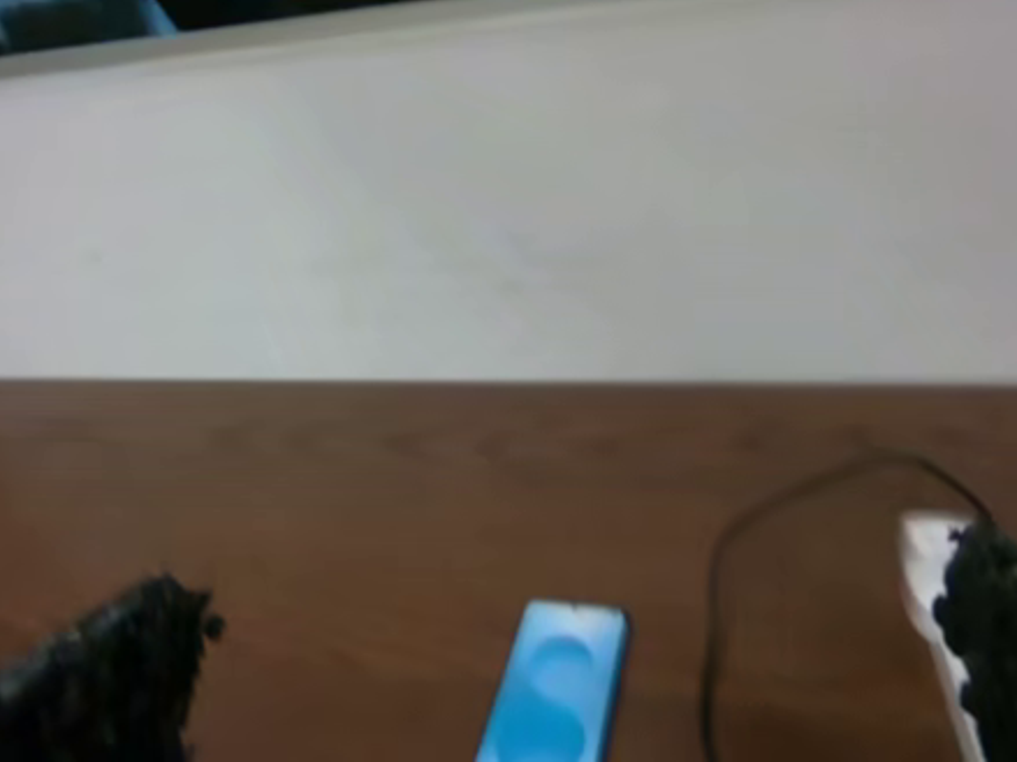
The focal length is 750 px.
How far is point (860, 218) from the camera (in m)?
0.628
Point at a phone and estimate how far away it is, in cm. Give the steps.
Location: (559, 684)
Endpoints: (503, 676), (614, 698)
Size in pixels = √((614 - 503)² + (698 - 676)²) = 113 px
Actual size ≈ 7.3 cm
Depth = focal length × actual size / size in pixels = 750 × 7.3 / 113 = 48.5 cm
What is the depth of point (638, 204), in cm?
66.3
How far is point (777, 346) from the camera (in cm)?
70.3
